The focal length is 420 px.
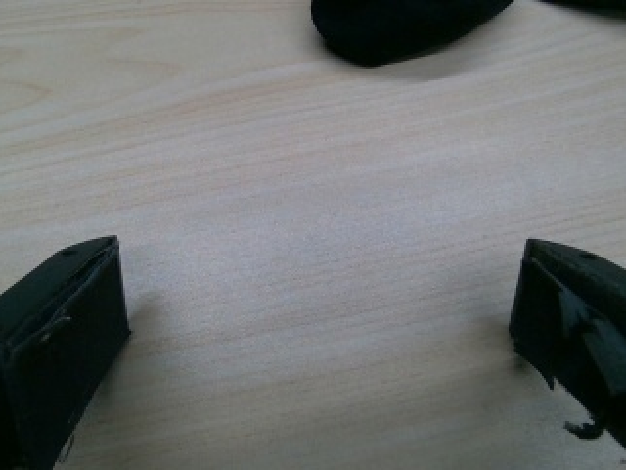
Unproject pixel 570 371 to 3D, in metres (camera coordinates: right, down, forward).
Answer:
(0.044, 0.023, 0.075)

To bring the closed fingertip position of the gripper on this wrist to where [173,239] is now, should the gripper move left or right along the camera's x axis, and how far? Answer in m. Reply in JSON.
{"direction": "left", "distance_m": 0.037}

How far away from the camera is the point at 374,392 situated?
9.4 cm

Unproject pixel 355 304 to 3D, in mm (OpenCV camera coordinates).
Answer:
(10, 17, 103)

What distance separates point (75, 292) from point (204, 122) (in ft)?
0.23

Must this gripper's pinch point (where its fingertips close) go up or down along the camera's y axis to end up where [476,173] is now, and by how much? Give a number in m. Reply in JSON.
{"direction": "up", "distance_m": 0.024}

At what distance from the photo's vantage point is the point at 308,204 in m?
0.11

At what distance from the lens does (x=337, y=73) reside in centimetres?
13.6

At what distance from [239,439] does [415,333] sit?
0.05 meters

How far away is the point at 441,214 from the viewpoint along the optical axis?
11.5 cm

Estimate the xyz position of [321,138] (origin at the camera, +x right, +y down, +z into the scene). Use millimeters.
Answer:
(2, -28, 124)

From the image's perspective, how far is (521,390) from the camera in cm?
9.7

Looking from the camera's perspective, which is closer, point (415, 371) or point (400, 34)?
point (415, 371)

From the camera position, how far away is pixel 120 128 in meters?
0.12

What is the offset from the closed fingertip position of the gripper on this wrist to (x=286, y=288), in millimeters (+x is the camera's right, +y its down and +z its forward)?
(-8, 7, -10)

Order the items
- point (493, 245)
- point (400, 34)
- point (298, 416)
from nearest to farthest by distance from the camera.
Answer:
1. point (298, 416)
2. point (493, 245)
3. point (400, 34)

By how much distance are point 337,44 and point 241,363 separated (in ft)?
0.33

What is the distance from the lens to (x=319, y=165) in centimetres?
11.9

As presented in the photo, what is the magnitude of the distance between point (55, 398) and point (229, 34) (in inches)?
4.85

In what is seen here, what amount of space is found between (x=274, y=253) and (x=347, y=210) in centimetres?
2.3

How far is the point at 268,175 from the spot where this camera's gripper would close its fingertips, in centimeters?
2.7

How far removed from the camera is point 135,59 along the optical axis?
0.439 feet

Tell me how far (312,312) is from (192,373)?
0.100 feet

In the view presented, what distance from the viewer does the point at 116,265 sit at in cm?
8.0

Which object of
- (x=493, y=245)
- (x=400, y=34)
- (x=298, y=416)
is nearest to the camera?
(x=298, y=416)

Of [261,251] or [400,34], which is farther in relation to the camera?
[400,34]

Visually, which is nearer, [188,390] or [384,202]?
[188,390]
